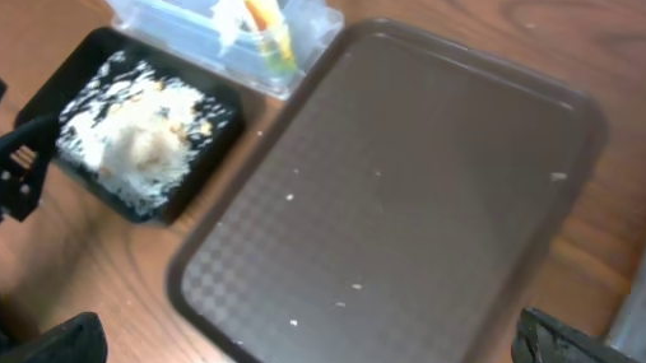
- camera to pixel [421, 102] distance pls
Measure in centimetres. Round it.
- About 46 centimetres.
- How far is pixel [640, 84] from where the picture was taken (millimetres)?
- Close to 434 millimetres.
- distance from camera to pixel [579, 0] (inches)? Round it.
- That's 19 inches.
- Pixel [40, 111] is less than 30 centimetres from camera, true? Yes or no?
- no
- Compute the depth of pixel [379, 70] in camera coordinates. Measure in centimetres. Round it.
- Around 49 centimetres.
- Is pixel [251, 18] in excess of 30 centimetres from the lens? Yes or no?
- yes
